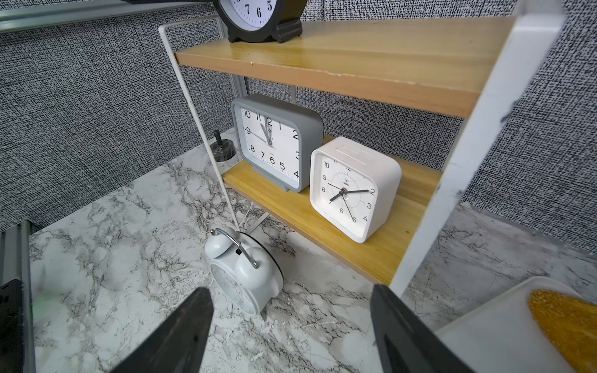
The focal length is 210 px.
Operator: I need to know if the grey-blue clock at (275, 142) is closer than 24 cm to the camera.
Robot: no
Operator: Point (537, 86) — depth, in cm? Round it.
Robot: That's 34 cm.
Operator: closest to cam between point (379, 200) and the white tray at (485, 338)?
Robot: Point (379, 200) is nearer the lens.
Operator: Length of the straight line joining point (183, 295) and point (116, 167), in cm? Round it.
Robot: Straight line: 53 cm.
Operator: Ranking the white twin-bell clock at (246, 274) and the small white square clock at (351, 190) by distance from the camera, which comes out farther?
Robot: That would be the white twin-bell clock.
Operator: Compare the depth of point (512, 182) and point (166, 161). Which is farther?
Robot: My answer is point (166, 161).
